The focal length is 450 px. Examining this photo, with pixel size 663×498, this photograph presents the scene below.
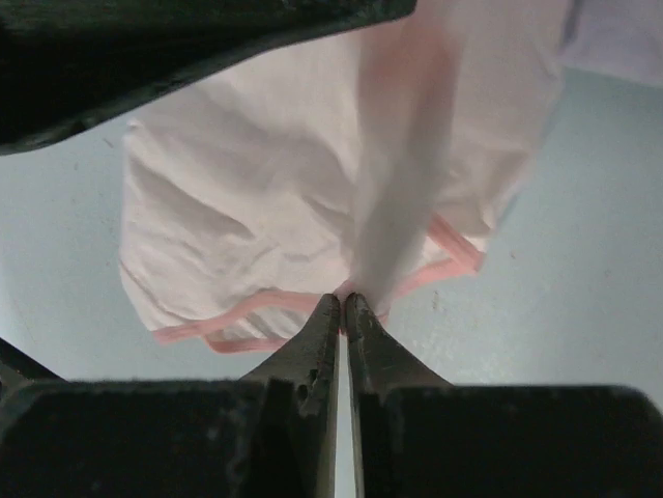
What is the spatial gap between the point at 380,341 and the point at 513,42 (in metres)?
0.10

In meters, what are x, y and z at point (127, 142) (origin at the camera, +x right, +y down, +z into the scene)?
(-0.094, -0.049, 0.208)

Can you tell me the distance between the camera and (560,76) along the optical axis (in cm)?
12.9

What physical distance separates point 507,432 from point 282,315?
0.648 ft

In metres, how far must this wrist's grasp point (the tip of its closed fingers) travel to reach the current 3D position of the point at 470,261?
0.05

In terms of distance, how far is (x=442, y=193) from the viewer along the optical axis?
15.9 centimetres

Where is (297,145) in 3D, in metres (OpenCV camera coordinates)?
(-0.013, -0.041, 0.180)

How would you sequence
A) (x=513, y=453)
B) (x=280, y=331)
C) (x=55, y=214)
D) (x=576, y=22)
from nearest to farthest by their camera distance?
1. (x=513, y=453)
2. (x=576, y=22)
3. (x=280, y=331)
4. (x=55, y=214)

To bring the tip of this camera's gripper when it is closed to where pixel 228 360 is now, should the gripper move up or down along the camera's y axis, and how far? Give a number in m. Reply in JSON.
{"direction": "down", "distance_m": 0.049}

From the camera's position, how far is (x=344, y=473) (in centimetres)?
10.1

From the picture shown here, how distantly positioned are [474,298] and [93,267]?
246mm

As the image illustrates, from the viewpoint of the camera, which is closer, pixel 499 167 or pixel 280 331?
pixel 499 167

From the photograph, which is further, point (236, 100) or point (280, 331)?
point (280, 331)

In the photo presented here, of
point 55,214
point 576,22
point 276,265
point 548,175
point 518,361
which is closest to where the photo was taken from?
point 576,22

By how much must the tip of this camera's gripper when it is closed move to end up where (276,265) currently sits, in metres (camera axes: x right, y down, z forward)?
(-0.030, -0.010, 0.058)

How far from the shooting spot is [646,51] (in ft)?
0.35

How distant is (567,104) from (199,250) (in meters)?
0.17

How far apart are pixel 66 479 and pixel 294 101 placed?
15.9 cm

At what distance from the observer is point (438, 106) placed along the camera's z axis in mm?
148

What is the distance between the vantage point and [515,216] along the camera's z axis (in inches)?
6.08

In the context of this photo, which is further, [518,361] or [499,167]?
[518,361]

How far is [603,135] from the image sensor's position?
13.2 cm

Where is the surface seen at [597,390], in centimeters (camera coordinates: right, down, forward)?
(2.1, 1.1, 3.4)

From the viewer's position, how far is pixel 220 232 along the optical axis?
21.1cm

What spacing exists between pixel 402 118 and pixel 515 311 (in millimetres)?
84

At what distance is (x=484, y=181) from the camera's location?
15.4 cm

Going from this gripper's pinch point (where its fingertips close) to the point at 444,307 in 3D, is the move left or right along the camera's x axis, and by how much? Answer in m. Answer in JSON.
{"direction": "right", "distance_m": 0.043}
